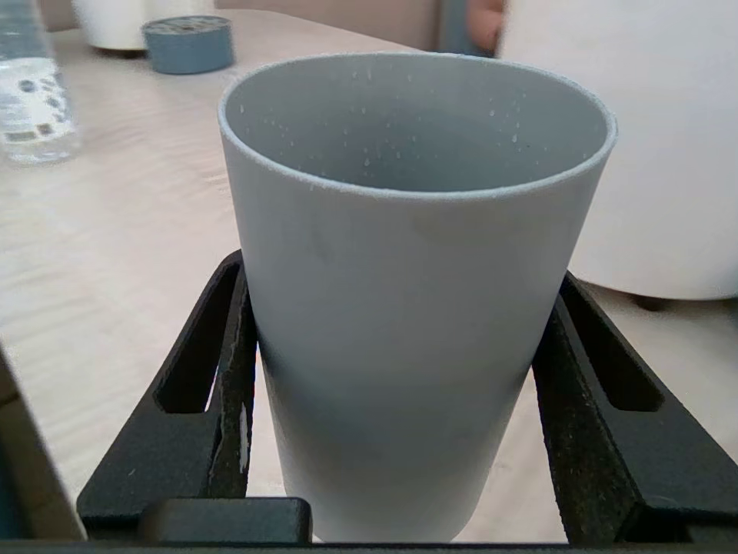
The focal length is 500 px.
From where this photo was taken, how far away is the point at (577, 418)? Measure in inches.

The point at (577, 418) sits about 3.7 inches away.

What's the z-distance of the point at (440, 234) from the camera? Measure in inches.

Maybe 2.8 inches.

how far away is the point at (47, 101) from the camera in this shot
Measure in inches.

Depth: 18.1 inches.

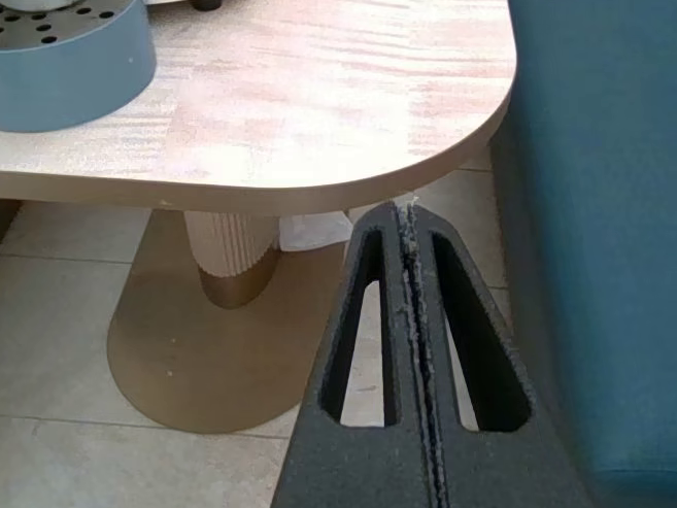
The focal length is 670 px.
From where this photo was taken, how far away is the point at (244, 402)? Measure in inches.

The point at (244, 402) sits about 42.1 inches away.

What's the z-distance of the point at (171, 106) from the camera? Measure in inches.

Maybe 14.9 inches.

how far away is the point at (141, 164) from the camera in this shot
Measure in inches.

Depth: 13.6 inches.

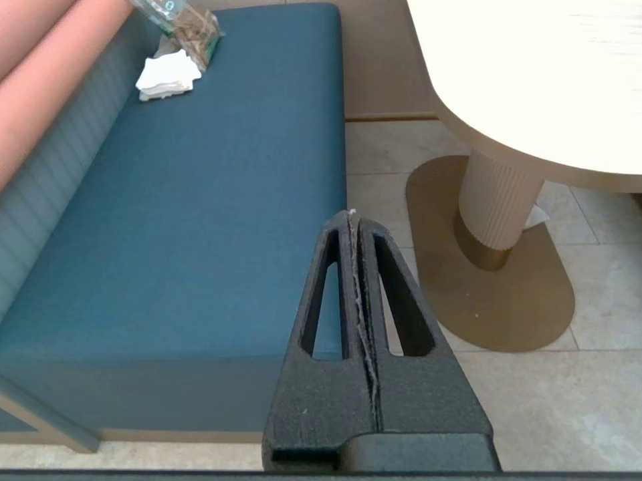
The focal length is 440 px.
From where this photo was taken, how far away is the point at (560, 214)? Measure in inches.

The point at (560, 214) sits about 52.7 inches away.

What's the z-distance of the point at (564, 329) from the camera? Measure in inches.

Maybe 42.6 inches.

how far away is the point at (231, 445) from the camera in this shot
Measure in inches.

Depth: 36.2 inches.

